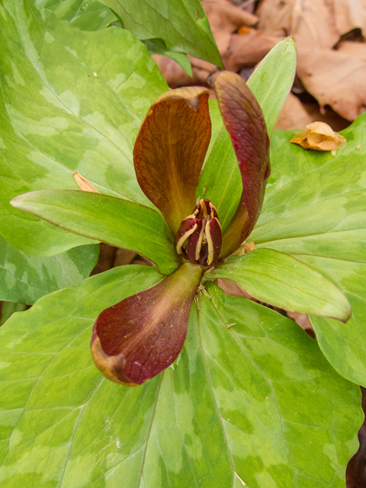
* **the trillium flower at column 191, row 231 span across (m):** 0.077
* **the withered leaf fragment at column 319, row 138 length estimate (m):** 0.016
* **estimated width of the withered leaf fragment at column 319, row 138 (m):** 0.009
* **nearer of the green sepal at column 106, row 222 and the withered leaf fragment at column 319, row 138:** green sepal
